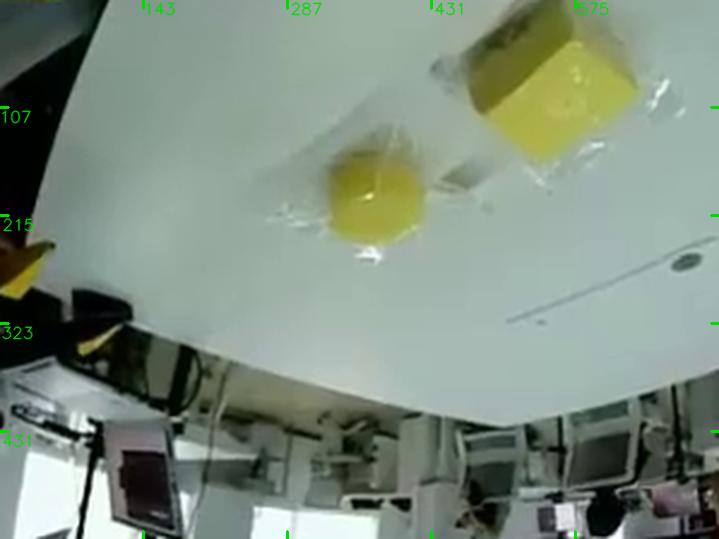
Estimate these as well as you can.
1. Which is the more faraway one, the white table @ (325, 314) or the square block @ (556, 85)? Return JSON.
{"answer": "white table"}
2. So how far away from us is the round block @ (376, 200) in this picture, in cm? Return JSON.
{"answer_cm": 37.4}
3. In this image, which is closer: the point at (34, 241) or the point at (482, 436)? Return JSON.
{"answer": "point at (34, 241)"}
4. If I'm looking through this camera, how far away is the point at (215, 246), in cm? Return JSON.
{"answer_cm": 52.0}
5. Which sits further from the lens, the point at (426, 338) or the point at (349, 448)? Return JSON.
{"answer": "point at (349, 448)"}
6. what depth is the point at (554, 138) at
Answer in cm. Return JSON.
{"answer_cm": 29.8}
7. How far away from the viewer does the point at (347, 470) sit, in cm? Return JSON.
{"answer_cm": 463.5}
